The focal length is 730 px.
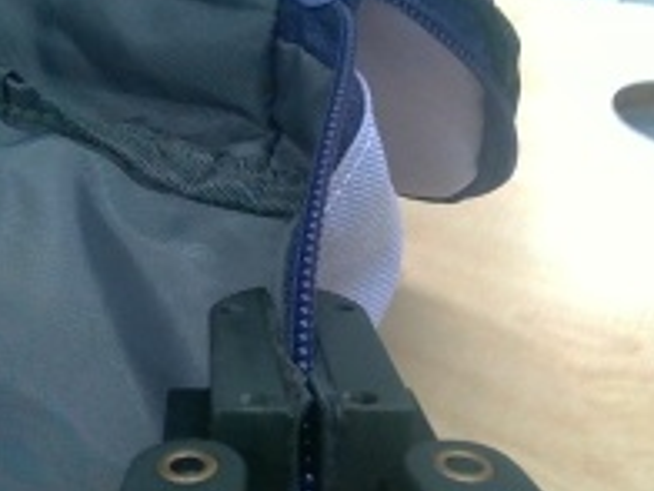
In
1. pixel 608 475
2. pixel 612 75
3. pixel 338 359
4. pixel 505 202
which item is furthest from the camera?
pixel 612 75

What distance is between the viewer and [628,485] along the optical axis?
199 mm

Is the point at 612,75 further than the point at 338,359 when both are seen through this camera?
Yes

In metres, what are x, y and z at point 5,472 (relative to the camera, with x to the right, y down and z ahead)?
(-0.055, 0.039, 0.116)

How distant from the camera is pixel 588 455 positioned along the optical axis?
0.204 m

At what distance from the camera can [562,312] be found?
0.789 ft

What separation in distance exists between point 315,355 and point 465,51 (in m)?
0.105

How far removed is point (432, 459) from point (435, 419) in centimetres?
14.0

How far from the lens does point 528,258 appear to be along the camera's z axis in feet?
0.842

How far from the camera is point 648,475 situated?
202 mm

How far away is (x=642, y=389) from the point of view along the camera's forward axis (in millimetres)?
222

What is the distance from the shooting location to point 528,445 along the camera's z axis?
8.07 inches

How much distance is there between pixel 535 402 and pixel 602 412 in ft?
0.059

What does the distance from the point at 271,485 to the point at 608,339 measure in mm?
182

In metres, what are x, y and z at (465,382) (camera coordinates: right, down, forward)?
(0.040, 0.041, 0.219)

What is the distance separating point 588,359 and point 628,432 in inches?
1.00

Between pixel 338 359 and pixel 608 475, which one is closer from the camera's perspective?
pixel 338 359

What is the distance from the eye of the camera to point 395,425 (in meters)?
0.079

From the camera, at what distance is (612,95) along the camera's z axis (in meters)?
0.330

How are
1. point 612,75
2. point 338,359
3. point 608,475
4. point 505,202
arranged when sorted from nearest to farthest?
point 338,359
point 608,475
point 505,202
point 612,75

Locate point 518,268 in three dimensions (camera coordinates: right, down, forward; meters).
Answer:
(0.062, 0.008, 0.253)

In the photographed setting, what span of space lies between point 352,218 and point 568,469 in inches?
4.11
